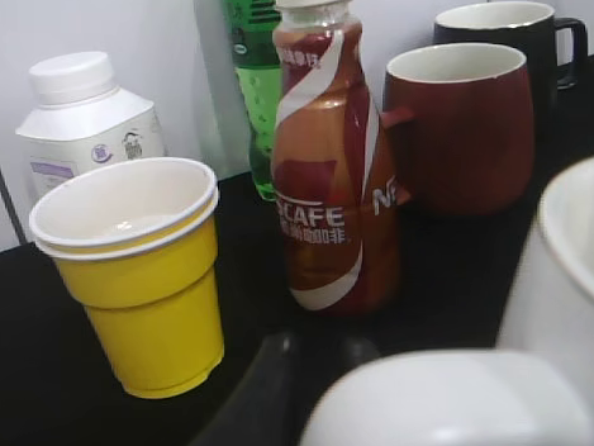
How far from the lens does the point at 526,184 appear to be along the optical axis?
35.7cm

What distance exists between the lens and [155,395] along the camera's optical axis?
0.836 feet

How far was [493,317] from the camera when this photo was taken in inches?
10.67

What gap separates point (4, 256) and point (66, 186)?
0.148 metres

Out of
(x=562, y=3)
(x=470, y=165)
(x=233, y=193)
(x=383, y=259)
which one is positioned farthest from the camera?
(x=562, y=3)

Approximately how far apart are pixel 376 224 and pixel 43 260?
20.9 cm

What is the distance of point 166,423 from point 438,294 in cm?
13.3

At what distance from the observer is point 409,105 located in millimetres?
338

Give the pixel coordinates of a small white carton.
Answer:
[89, 122]

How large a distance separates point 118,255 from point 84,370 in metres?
0.087

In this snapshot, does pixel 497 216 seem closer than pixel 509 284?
No

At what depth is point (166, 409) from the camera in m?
0.249

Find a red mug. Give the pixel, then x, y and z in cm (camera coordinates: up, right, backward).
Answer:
(455,122), at (5.3, 8.4, -32.9)

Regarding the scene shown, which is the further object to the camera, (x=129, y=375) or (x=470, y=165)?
(x=470, y=165)

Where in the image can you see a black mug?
(508, 41)

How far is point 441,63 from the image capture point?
1.288 feet

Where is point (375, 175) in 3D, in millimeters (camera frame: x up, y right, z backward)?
(20, 33, -261)

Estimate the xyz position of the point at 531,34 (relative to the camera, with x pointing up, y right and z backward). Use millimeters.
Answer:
(127, 158, -420)

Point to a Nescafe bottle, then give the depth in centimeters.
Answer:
[328, 172], 25.5 centimeters

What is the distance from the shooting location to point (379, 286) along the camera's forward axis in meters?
0.280

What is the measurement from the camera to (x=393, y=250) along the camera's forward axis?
0.924 feet
